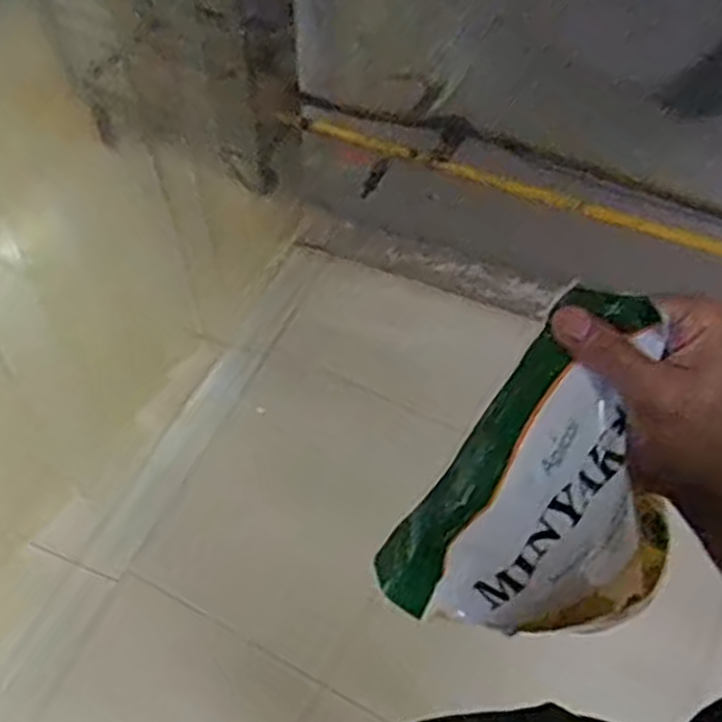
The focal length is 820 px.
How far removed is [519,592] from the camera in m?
0.393

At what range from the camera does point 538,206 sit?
1.900 meters

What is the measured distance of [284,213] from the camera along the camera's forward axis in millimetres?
2144

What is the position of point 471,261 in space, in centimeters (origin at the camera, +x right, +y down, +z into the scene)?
(28.5, -25.8, 212.2)

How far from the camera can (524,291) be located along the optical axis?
2138mm

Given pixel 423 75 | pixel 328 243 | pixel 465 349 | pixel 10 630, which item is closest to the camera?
pixel 10 630

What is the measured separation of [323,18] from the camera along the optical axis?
5.811ft

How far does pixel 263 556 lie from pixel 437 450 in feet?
1.494

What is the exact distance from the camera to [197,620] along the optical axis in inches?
62.86

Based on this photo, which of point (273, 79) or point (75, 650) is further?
point (273, 79)

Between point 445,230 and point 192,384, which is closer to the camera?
point 192,384

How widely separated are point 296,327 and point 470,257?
0.529 meters

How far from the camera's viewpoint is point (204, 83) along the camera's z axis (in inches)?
82.42

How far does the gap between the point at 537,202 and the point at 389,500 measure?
0.769 meters

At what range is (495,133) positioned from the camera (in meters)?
1.842

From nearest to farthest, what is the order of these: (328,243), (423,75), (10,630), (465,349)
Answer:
(10,630), (423,75), (465,349), (328,243)

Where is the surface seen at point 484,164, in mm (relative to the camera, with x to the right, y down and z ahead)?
(284, -451, 1884)

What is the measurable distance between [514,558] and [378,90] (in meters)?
1.673

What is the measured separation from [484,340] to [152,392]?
0.796m

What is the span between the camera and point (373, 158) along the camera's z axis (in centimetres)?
199.3

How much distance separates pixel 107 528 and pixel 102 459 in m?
0.143

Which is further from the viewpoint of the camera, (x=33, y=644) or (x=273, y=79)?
(x=273, y=79)

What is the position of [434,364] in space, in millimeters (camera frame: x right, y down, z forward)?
(175, 7, 1945)
